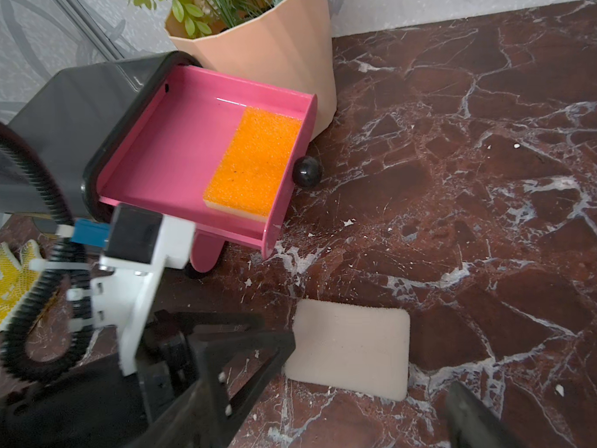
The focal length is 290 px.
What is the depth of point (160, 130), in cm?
30.7
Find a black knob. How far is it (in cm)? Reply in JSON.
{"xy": [306, 175], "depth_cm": 28.0}
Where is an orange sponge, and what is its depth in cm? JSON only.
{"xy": [243, 187], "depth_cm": 27.7}
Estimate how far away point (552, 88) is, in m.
0.38
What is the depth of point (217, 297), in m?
0.36
